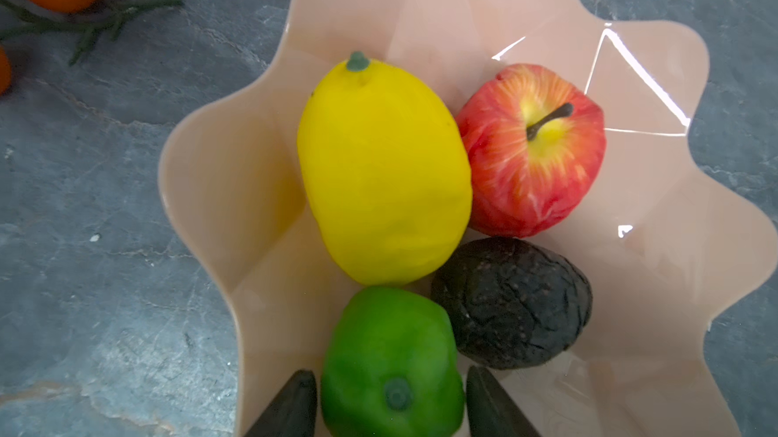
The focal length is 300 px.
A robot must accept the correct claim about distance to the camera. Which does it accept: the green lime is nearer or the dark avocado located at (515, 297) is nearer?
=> The green lime is nearer.
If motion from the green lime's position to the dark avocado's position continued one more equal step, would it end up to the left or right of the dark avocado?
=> Right.
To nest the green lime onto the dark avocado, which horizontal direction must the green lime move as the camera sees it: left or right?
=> Right.
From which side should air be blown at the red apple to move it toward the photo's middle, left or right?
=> Right.
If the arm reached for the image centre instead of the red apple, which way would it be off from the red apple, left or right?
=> Left.
